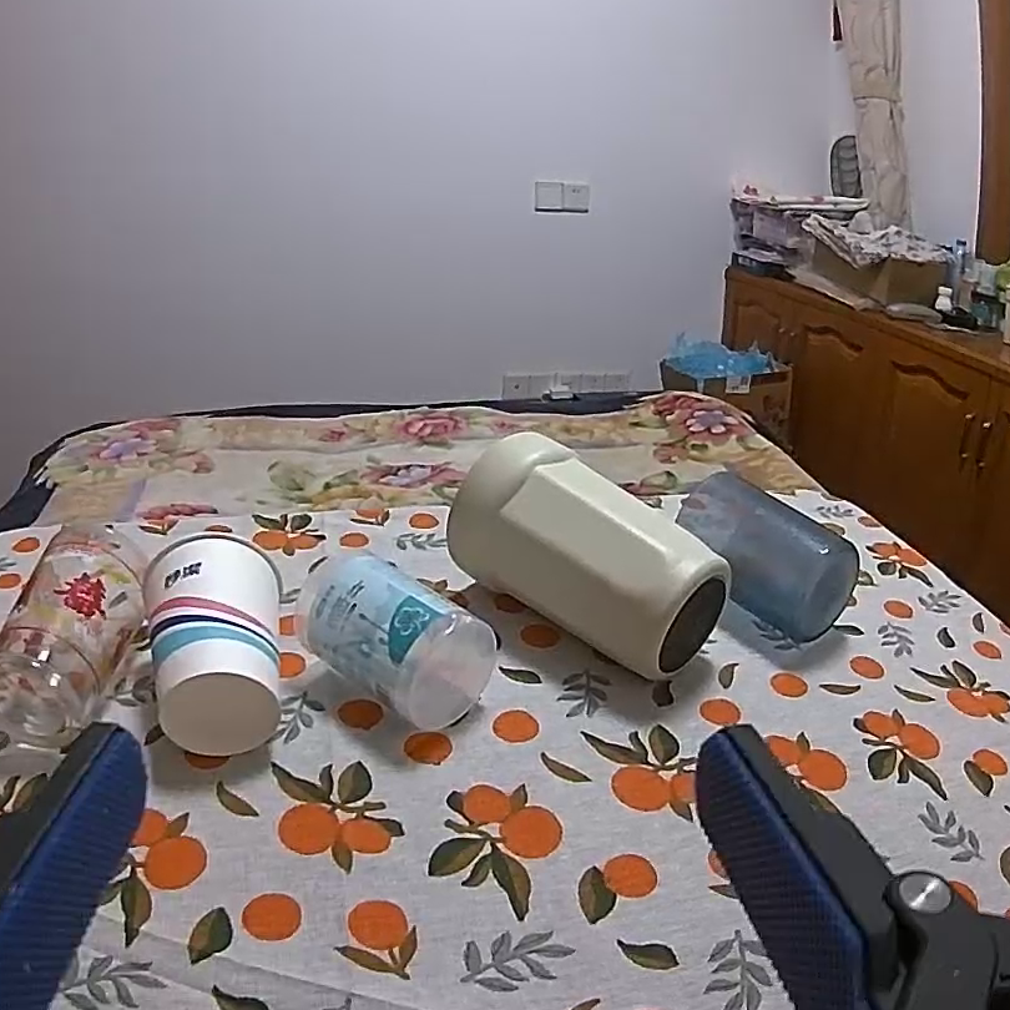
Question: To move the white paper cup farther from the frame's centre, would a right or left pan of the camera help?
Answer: Right.

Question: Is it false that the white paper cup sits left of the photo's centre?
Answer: No.

